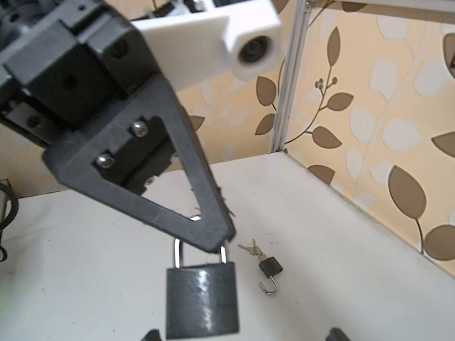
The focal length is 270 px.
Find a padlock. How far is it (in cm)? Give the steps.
Position in the image: (201, 302)
Edges: (166, 289), (236, 289)
Size in the image = 236 - 166 = 70 px
True size ≈ 3.0 cm
Distance = focal length × true size / size in the image = 270 × 3.0 / 70 = 11.6 cm
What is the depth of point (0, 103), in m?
0.10
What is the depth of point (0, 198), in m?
0.53
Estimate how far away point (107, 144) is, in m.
0.12
